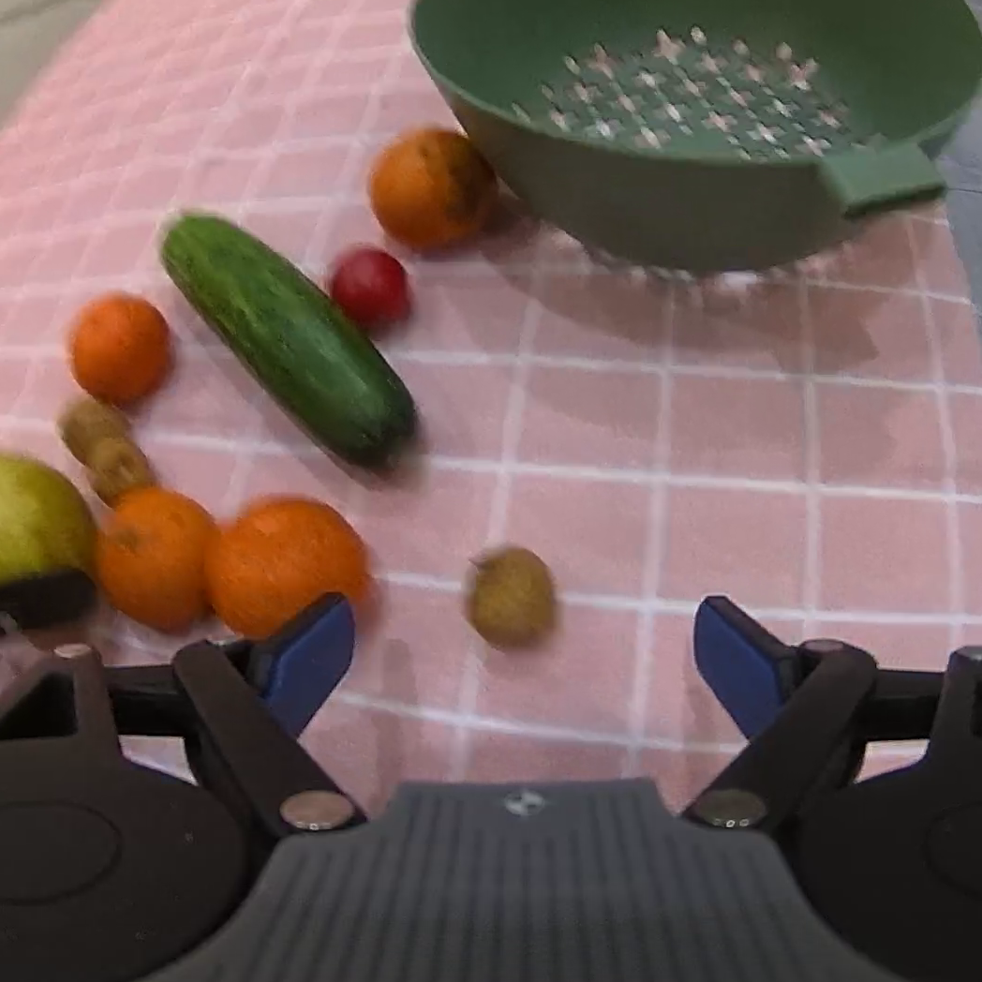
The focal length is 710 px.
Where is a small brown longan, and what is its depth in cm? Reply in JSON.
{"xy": [512, 596], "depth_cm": 17.9}
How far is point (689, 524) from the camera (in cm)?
20.1
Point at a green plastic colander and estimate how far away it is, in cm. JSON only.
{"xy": [700, 64], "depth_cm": 28.6}
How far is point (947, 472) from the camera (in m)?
0.194
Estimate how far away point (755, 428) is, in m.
0.211
